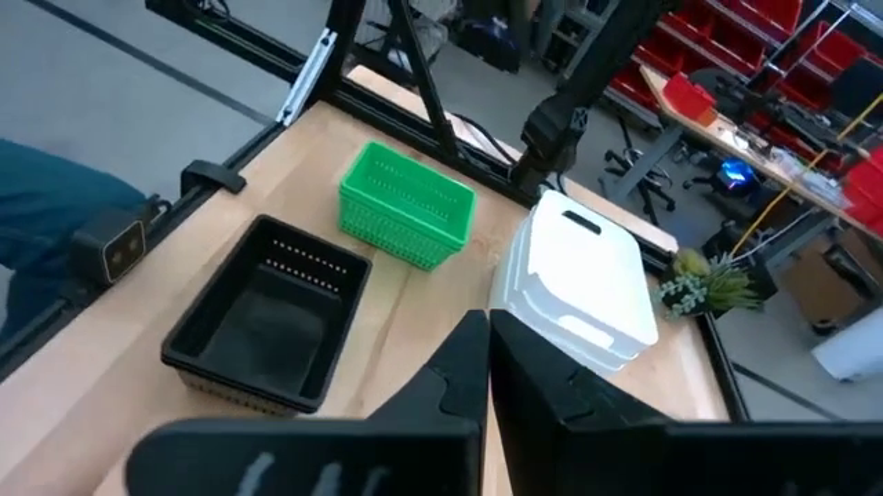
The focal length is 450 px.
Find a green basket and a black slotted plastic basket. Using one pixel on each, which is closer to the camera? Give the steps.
Green basket: at (415, 200), depth ≈ 57.7 cm
Black slotted plastic basket: at (253, 345), depth ≈ 37.5 cm
Depths: 37.5 < 57.7
Answer: black slotted plastic basket
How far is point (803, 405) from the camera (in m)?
2.177
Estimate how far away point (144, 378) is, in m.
0.328
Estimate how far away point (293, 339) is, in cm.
39.5
